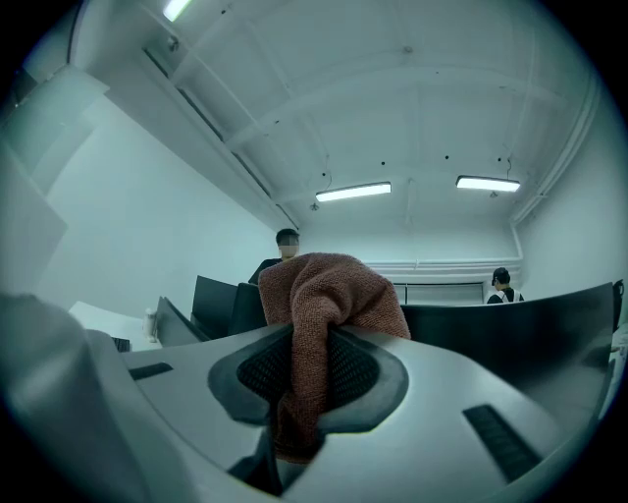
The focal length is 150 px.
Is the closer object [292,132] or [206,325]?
[206,325]

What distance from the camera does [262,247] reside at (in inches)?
107.72

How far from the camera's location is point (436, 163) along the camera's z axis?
1.757 metres

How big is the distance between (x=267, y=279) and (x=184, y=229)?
207.0 centimetres

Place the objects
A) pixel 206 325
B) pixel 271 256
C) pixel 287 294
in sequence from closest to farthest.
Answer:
pixel 287 294, pixel 206 325, pixel 271 256

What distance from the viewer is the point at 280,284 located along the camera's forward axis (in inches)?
4.39

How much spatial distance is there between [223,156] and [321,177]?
1816 millimetres

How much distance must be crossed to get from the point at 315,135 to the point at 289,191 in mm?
1328

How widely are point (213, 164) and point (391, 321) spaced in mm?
2911

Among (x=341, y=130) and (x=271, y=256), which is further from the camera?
(x=271, y=256)

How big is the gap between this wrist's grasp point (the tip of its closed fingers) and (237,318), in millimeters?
87

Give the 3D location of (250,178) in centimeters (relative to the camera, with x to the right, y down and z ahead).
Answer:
(-122.0, -138.4, 260.7)

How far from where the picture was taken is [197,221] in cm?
162.8

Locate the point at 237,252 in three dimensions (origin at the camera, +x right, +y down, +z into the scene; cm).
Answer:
(-120.8, 6.2, 222.7)

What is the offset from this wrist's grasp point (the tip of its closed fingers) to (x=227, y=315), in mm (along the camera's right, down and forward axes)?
(-366, 236, 451)

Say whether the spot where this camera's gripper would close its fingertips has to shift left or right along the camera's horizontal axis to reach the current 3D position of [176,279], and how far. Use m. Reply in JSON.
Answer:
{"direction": "left", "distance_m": 1.596}

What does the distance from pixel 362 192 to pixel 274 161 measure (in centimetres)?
170.1

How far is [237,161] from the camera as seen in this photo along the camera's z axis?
2.295 m

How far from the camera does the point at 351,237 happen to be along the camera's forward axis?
10.780ft

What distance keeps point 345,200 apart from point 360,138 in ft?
4.304

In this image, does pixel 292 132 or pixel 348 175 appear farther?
pixel 348 175

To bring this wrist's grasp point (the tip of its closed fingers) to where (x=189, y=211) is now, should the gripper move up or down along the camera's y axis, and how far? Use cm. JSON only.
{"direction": "up", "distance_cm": 52.6}

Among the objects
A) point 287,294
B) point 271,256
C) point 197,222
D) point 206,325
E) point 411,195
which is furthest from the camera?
point 271,256

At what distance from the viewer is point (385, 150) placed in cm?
188.7

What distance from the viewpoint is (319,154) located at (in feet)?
7.237

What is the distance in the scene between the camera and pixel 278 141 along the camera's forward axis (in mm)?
2086

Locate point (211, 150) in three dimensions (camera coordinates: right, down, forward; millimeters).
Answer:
(-1683, -1627, 1896)
